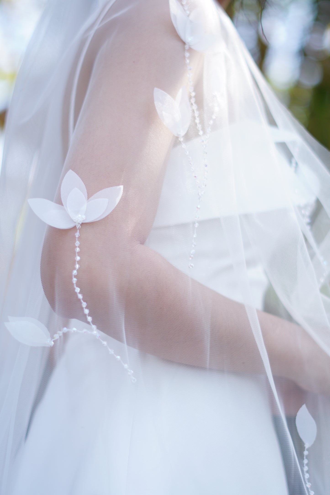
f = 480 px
| the fabric flower petal at (167, 111) z distance from camera (millimeters) | 435 |
| depth at the translucent petal at (51, 213) (millimeters) | 410 |
| pixel (236, 188) to pixel (136, 150) depth separation (millimeters) | 77 |
| range to pixel (207, 153) (millimeters) | 477 |
